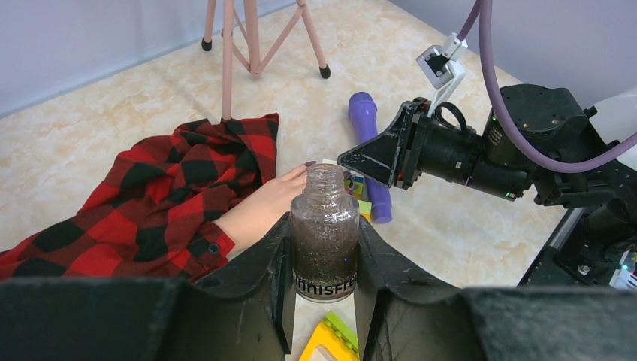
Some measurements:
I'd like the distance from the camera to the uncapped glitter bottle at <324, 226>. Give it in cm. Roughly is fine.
around 10 cm
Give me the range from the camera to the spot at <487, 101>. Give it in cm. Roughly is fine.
around 64 cm
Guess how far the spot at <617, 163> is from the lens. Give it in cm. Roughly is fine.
around 29 cm
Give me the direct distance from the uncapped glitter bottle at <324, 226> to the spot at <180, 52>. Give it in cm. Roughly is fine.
around 66 cm
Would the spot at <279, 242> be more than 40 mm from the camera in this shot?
yes
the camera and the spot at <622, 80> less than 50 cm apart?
no
